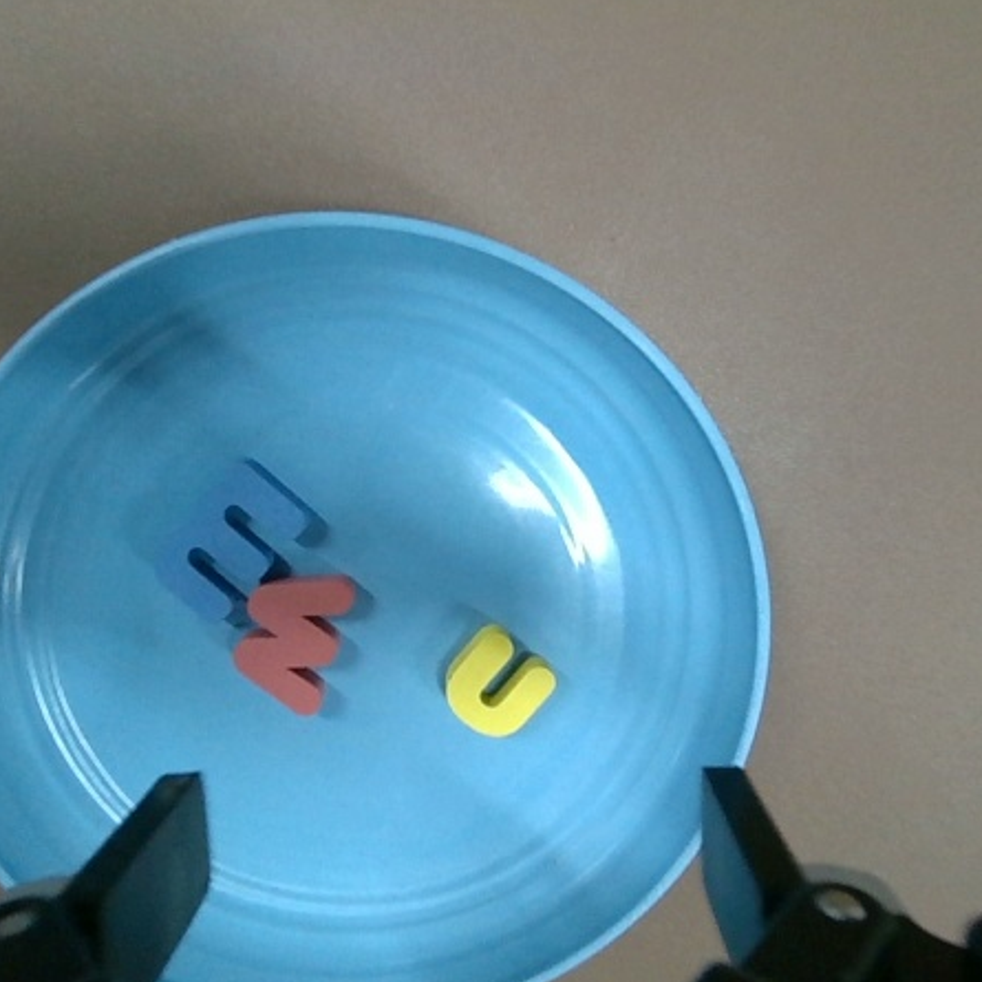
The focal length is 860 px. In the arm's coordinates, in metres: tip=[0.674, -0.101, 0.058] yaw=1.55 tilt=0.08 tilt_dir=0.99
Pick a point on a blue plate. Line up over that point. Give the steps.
Blue plate: at (685, 444)
Going straight down, the gripper lands at: (453, 682)
Offset right in the image: about 0.055 m
Offset up in the image: about 0.058 m
Image right, in the arm's axes = (cos(yaw), sin(yaw)) = (cos(1.55), sin(1.55)) = (0.021, 1.000)
Image up, in the arm's axes = (-sin(yaw), cos(yaw)) = (-1.000, 0.021)
Move = offset right * image right + offset up * image up = 0.055 * (0.021, 1.000) + 0.058 * (-1.000, 0.021) = (-0.057, 0.056) m
Target = tip + move = (0.674, -0.101) + (-0.057, 0.056) = (0.617, -0.045) m
Distance to move = sqrt((-0.057)^2 + 0.056^2) = 0.080 m
Lined up to begin with (within 0.02 m)? 0.080 >= 0.02, so no
